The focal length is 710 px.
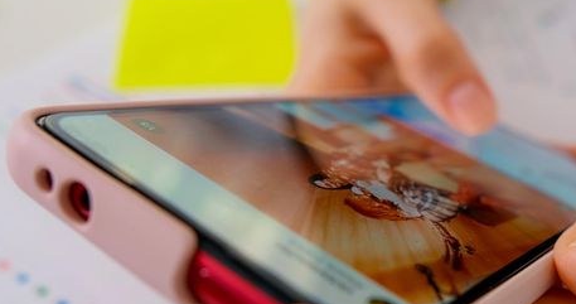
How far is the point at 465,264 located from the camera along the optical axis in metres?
0.21

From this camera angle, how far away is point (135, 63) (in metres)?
0.46

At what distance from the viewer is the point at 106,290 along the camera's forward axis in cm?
31

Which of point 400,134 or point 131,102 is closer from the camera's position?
point 131,102

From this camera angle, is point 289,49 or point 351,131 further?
point 289,49

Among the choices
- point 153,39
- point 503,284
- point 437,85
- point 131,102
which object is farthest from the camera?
point 153,39

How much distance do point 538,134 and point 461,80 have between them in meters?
0.11

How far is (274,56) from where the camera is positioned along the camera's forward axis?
477 millimetres

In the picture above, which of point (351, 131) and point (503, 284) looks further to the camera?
point (351, 131)

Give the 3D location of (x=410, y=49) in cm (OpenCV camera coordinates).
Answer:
(7, -6, 39)

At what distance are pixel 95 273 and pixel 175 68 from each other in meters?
0.17

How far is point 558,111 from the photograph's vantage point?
0.46 meters

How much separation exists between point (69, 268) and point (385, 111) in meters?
0.17

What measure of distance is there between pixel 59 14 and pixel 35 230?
216 millimetres

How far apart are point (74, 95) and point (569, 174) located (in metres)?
0.29

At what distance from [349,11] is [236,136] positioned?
0.81 ft

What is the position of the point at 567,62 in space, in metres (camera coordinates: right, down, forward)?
(0.20, -0.06, 0.50)

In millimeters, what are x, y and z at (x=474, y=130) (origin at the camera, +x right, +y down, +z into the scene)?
(98, -11, 365)

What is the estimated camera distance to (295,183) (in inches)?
8.8

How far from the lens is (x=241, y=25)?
1.64ft

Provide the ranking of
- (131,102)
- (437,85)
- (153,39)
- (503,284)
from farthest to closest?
1. (153,39)
2. (437,85)
3. (131,102)
4. (503,284)

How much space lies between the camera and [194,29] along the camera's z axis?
494mm

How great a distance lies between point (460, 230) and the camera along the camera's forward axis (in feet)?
0.78
